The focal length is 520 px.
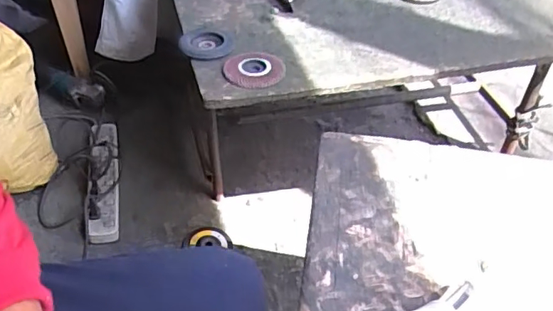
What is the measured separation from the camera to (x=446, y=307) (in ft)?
1.556

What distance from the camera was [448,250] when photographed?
0.561 metres

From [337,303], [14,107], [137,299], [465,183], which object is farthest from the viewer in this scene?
[14,107]

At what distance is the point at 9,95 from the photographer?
1045 millimetres

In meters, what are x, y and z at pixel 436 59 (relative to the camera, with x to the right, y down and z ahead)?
(0.248, -0.151, 0.854)

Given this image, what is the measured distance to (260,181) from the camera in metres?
1.192

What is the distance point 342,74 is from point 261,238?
1.413 feet

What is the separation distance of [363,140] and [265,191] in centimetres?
53.0

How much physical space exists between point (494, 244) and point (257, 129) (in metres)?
0.744

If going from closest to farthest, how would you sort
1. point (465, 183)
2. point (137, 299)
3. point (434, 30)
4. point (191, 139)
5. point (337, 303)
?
point (137, 299), point (337, 303), point (465, 183), point (434, 30), point (191, 139)

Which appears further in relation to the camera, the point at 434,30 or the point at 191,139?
the point at 191,139

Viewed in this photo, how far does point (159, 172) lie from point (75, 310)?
0.797 m

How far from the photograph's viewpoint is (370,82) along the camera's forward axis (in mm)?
807

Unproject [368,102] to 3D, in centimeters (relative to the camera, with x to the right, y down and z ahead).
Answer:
(21.8, -12.9, 129.6)

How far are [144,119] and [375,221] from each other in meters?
0.851

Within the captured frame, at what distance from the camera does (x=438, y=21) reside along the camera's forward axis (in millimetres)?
953

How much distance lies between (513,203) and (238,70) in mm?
415

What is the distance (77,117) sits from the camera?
49.94 inches

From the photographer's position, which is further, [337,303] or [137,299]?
[337,303]

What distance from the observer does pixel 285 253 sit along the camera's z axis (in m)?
1.073

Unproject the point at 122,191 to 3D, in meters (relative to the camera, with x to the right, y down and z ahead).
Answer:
(-0.332, 0.077, 1.100)

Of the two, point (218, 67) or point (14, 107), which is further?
point (14, 107)

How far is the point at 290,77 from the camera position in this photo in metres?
0.814
